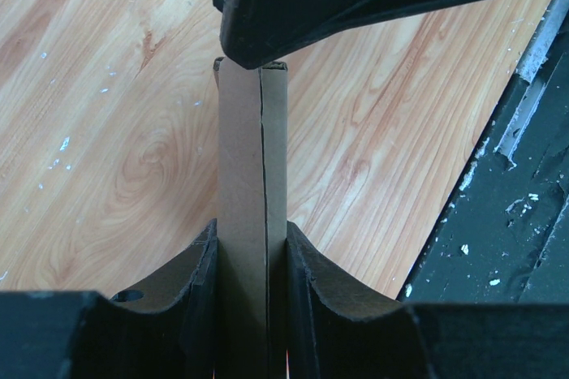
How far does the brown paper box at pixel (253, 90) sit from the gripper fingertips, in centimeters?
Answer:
6.0 cm.
